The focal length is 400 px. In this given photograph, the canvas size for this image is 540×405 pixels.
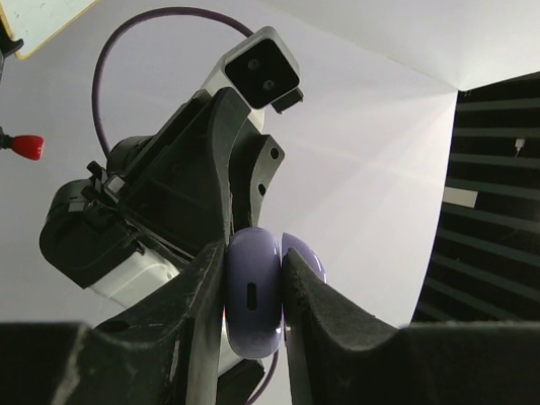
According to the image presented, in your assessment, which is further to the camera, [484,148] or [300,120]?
[484,148]

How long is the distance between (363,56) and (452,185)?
5.786 ft

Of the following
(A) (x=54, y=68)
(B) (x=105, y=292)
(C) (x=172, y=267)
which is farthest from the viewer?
(A) (x=54, y=68)

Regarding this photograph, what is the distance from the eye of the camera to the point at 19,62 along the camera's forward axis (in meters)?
0.608

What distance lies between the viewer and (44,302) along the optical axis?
26.76 inches

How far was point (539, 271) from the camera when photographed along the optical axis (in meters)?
1.843

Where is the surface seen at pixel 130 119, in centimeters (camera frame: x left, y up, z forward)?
(24.8, 14.7, 69.4)

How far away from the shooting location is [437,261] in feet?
7.742

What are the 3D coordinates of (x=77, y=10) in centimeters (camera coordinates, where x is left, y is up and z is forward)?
(28.4, 28.4, 56.9)

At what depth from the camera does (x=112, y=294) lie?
0.344 m

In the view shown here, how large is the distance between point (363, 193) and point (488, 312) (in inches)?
60.44

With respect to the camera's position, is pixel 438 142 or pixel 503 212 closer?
pixel 438 142

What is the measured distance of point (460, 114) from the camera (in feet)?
7.992

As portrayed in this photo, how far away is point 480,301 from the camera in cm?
207.0

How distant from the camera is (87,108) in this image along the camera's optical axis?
0.663 meters

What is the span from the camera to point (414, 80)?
3.051 ft

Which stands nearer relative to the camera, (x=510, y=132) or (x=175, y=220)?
(x=175, y=220)

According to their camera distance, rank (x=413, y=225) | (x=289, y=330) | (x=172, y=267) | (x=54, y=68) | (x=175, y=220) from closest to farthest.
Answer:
1. (x=289, y=330)
2. (x=175, y=220)
3. (x=172, y=267)
4. (x=54, y=68)
5. (x=413, y=225)

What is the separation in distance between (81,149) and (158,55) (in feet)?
0.704

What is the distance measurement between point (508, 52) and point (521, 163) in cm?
147.6

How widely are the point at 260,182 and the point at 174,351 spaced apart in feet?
0.622

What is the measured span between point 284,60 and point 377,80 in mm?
685

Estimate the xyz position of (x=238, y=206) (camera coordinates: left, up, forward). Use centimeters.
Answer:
(1.8, -0.2, 22.1)
